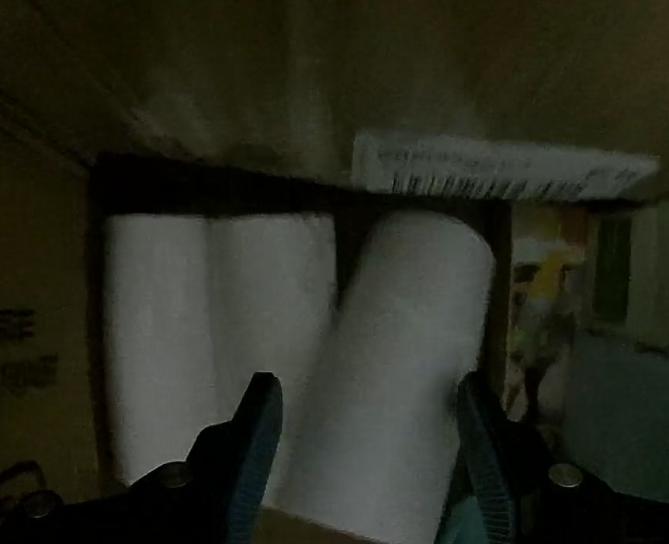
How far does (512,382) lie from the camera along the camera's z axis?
0.550ft

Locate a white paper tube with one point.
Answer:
[403,294]

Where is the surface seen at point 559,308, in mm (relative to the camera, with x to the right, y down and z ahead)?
(84, 14, 165)

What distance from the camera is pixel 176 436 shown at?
0.501 feet

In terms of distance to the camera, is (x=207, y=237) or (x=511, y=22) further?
(x=207, y=237)

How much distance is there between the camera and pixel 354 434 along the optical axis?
13.6 cm

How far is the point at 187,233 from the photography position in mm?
152

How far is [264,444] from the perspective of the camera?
0.331 feet

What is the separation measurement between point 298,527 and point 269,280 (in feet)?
0.384

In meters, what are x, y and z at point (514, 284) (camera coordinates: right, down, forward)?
(0.065, 0.005, 0.165)

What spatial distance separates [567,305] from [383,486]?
0.095 metres

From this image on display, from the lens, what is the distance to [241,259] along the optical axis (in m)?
0.153

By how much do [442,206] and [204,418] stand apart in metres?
0.116

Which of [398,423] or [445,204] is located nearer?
[398,423]

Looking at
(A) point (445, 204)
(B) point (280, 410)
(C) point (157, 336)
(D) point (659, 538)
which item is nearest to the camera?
(D) point (659, 538)

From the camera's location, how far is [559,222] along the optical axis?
0.533 feet

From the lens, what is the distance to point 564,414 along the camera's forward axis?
16.5 centimetres

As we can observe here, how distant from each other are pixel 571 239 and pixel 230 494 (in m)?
0.147
